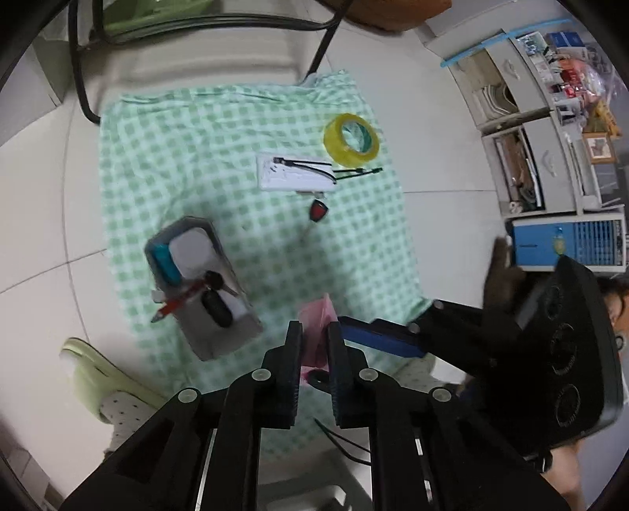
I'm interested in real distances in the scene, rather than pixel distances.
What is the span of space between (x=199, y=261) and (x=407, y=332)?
208 mm

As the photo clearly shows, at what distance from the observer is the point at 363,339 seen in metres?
0.145

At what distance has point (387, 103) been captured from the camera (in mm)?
565

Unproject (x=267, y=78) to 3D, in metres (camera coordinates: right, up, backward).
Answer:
(-0.103, 0.408, -0.410)

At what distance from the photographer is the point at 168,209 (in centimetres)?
33.4

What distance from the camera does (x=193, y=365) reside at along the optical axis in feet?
1.145

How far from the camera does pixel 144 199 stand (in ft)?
1.029

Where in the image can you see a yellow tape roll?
(351, 140)

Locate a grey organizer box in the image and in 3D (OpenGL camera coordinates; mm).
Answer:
(208,342), at (-162, -117, -335)

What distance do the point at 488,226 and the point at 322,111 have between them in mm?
844

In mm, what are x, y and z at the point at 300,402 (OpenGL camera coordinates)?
(-28, -279, -440)

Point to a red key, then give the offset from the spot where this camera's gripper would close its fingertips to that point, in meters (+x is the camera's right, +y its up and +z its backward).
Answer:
(317, 214), offset (0.007, 0.131, -0.325)

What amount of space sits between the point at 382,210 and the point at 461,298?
0.465 m

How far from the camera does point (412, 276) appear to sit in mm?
578

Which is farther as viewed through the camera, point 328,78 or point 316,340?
point 328,78

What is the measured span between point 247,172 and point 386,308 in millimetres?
412

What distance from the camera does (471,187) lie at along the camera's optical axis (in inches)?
30.34

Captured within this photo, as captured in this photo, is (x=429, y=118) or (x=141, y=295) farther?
(x=429, y=118)

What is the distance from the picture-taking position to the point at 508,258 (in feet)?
2.791

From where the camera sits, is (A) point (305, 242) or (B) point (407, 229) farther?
(B) point (407, 229)
